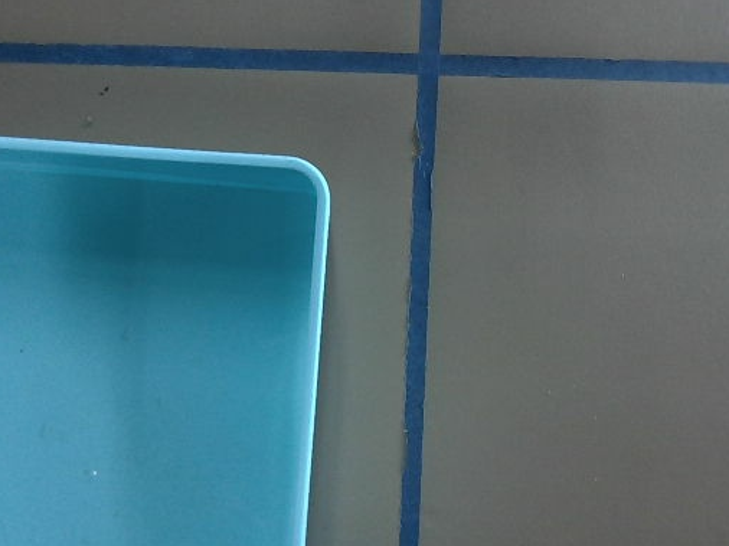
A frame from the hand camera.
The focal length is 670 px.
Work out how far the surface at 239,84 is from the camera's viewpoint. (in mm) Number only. 328
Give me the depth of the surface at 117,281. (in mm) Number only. 339
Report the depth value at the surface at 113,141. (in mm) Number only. 333
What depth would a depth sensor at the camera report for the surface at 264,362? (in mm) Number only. 340
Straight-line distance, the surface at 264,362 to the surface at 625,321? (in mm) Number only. 183
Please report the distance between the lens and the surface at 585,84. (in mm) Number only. 320
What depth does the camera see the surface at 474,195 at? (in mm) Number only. 328
